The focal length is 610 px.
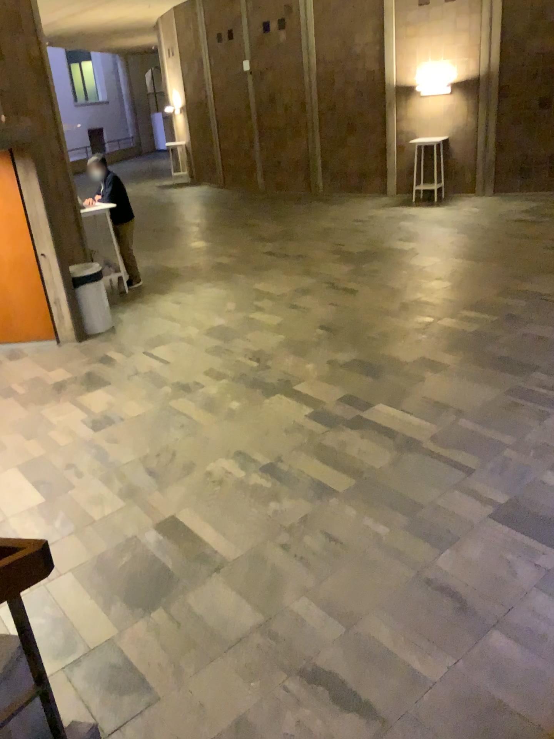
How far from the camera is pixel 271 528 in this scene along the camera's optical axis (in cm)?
354

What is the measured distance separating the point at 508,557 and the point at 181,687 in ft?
5.63

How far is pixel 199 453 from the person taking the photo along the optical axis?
4.36m

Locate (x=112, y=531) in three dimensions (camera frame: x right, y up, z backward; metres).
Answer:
(-0.96, -1.00, -3.63)

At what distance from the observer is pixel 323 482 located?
3.90 metres

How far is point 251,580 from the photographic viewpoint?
3.17 metres

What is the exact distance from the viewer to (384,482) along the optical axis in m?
3.84

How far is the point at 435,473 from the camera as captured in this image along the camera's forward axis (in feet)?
12.7

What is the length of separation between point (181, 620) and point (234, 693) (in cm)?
49

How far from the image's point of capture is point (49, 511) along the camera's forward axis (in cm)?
387

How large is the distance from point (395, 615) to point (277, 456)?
1556mm

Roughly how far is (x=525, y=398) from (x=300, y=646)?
275 centimetres

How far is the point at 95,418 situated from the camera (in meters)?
4.92

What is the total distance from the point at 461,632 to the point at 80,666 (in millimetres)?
1717

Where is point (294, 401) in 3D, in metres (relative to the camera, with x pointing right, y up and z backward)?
(0.15, -0.32, -4.93)

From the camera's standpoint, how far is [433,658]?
104 inches

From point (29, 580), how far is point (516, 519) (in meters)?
2.56

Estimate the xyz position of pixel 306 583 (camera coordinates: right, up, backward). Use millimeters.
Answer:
(153, -1125, -3117)
